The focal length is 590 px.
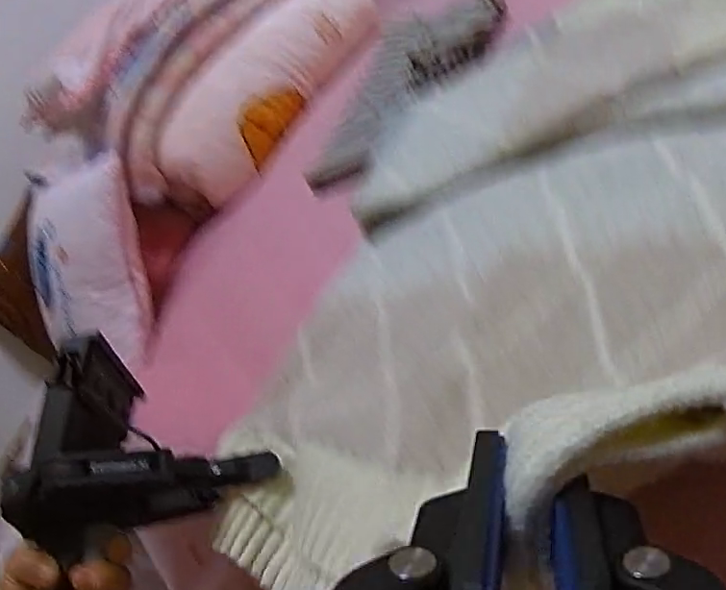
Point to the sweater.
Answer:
(665,245)

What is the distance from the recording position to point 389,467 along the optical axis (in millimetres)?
292

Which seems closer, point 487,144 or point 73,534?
point 73,534

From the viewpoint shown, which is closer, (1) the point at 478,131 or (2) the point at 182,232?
(1) the point at 478,131

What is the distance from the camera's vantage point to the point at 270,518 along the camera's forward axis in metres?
0.325

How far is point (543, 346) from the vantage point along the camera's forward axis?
10.07 inches

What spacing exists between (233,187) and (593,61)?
34.13 inches

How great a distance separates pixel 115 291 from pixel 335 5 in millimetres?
757

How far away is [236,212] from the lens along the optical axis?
1.069 m

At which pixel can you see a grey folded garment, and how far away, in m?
(414, 63), 0.613 m

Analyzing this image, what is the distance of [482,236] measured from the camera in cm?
35.4

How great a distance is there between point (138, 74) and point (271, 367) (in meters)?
0.781

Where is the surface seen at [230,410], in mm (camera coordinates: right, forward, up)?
(-126, 530, -104)

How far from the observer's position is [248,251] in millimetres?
826

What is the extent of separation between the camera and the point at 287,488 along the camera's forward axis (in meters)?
0.336

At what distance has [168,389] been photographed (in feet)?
2.432

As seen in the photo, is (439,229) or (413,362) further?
(439,229)

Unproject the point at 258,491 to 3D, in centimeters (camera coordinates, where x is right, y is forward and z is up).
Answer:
(-6.9, 34.4, -11.7)

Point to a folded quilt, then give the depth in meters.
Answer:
(204, 45), 1.070 meters

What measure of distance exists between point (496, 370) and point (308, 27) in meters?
1.103
